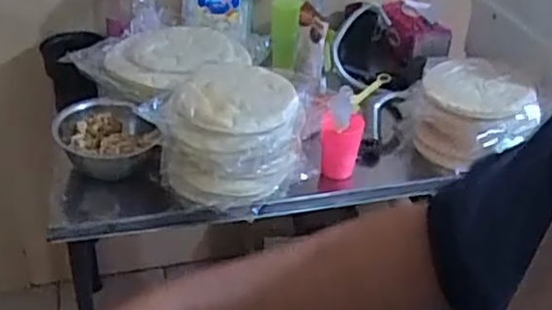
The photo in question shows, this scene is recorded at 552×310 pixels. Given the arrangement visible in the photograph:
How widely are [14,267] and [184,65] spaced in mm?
931

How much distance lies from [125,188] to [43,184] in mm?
607

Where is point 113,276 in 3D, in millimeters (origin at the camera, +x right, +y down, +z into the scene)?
(-469, 352, 1973)

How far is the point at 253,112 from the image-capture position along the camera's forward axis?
111.4 centimetres

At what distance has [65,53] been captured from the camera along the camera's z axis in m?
1.311

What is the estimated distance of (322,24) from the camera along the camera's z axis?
1.456 m

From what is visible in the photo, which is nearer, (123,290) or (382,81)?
(382,81)

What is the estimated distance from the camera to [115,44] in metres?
1.320

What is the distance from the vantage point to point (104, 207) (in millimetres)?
1179

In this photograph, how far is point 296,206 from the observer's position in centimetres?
122.7

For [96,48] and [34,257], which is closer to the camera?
[96,48]

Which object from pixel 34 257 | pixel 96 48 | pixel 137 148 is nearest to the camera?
pixel 137 148

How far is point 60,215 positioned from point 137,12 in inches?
18.88

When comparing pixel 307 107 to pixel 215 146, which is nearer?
pixel 215 146

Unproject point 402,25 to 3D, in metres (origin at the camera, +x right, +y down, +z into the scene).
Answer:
(0.312, -0.319, 1.685)

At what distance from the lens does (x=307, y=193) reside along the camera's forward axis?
123.7 centimetres

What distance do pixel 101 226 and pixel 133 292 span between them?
0.948m

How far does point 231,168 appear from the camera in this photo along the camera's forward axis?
1.086m

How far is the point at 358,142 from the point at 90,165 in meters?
0.478

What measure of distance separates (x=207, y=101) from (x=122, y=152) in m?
0.184

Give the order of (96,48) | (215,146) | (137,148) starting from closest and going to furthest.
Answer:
(215,146) → (137,148) → (96,48)

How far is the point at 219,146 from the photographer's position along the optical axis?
3.495 feet

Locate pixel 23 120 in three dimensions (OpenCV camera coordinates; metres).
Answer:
(-0.553, -0.076, 1.487)
